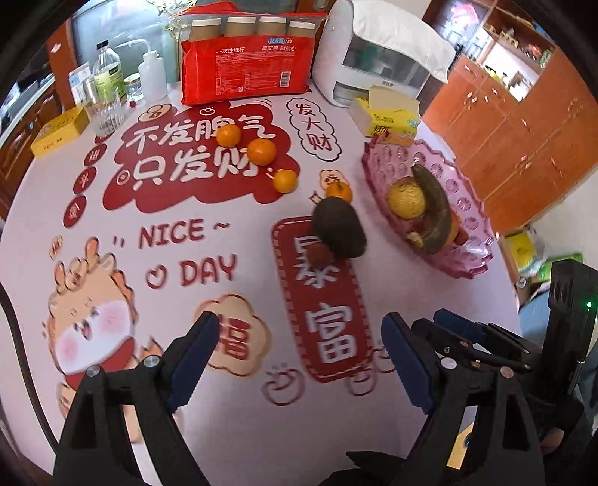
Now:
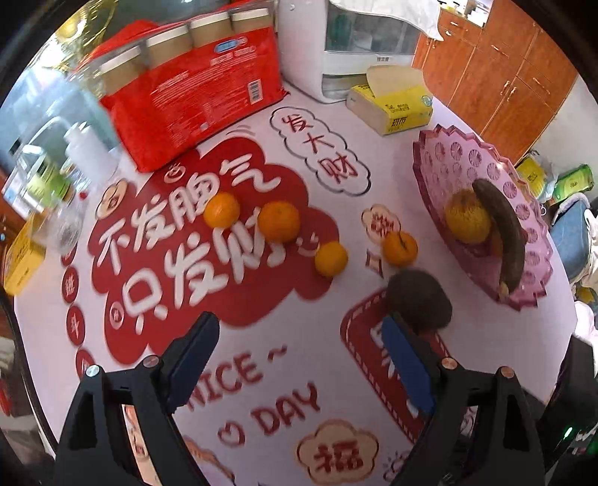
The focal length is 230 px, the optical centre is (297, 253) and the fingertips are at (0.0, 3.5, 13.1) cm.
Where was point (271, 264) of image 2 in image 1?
[245, 175]
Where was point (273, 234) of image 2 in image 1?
[254, 157]
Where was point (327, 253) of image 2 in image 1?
[283, 173]
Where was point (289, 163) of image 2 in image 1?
[286, 129]
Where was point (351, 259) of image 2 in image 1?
[300, 189]
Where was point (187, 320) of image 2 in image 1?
[172, 190]
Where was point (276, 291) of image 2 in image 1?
[240, 190]
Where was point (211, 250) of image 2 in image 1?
[211, 157]
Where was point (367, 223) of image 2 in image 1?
[323, 177]
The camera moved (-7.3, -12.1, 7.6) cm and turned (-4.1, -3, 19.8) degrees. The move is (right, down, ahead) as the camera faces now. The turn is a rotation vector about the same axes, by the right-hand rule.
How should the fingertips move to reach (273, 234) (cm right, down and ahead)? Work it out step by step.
Match in image 1: (254, 157)
Lens distortion: too large to triangulate
Estimated depth ~ 23.0 cm
Right of the camera = (x - centre x) * depth / focal length = (273 - 297) * 23.0 / 230 = -2.4 cm
Down from the camera = (y - centre y) * depth / focal length = (234 - 253) * 23.0 / 230 = -1.9 cm
Offset = (right, down, depth) - fingertips = (-2.4, -1.9, 23.0) - (0.0, 3.5, 13.1) = (-2.4, -5.4, 9.9) cm
Between the fingers? no
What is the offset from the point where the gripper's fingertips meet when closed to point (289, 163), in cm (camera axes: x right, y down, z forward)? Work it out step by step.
Match in image 1: (286, 129)
Lens distortion: too large to triangulate
Estimated depth ~ 29.8 cm
Right of the camera ~ -1.1 cm
Down from the camera ~ -12.4 cm
Offset = (right, down, depth) - fingertips = (-1.1, -12.4, 29.8) - (0.0, 3.5, 13.1) = (-1.1, -15.9, 16.7) cm
Between the fingers? no
